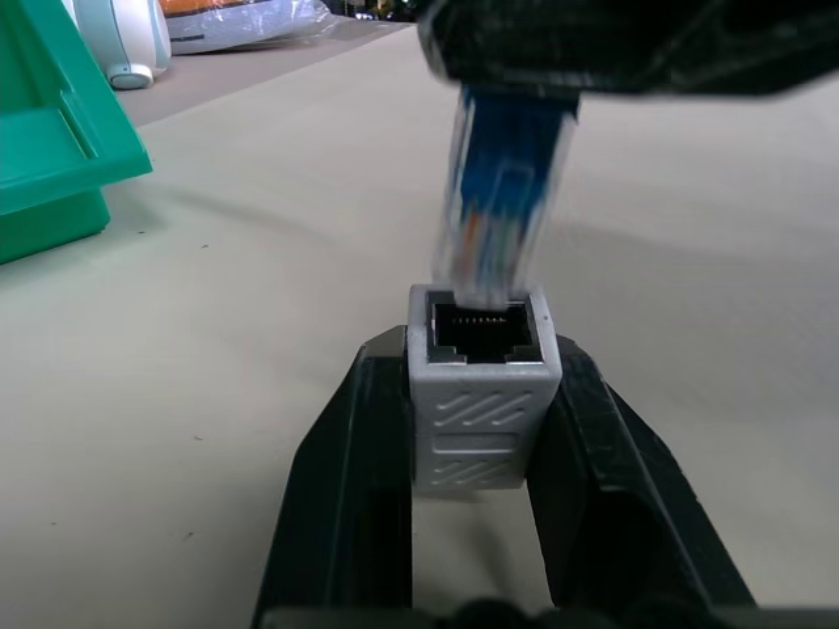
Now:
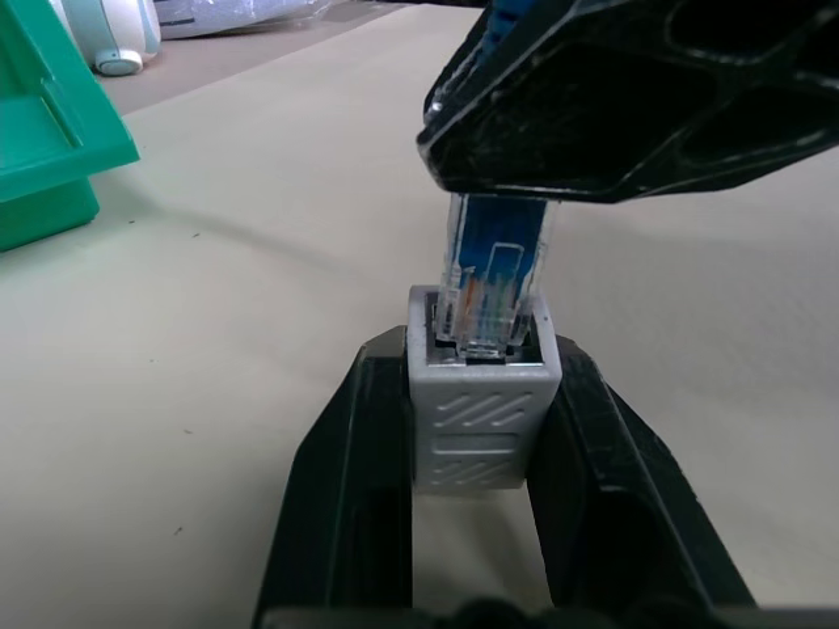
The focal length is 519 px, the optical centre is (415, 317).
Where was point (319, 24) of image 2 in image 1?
[325, 41]
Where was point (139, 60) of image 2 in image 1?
[149, 75]
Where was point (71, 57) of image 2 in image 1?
[89, 69]
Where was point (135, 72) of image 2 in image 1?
[145, 86]
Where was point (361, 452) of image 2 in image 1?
on the gripper
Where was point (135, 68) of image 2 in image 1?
[146, 82]
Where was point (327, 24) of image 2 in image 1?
[333, 42]
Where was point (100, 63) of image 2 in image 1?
[111, 77]
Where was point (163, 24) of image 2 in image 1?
[173, 40]
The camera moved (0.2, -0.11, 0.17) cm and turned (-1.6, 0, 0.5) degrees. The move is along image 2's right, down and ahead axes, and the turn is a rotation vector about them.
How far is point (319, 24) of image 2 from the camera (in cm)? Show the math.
Same point in image 1: (325, 41)
Lens distortion: small
Without the rotation = (325, 41) rotated by (1.6, 0, -0.5) degrees = (321, 23)
Shift in x = 321 - 319 = 2 px, too small to triangulate
Estimated depth ≈ 46.2 cm
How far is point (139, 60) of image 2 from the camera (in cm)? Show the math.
Same point in image 1: (149, 75)
Lens distortion: small
Without the rotation = (149, 75) rotated by (1.6, 0, -0.5) degrees = (143, 59)
Shift in x = 143 - 139 = 4 px, too small to triangulate
Estimated depth ≈ 31.6 cm
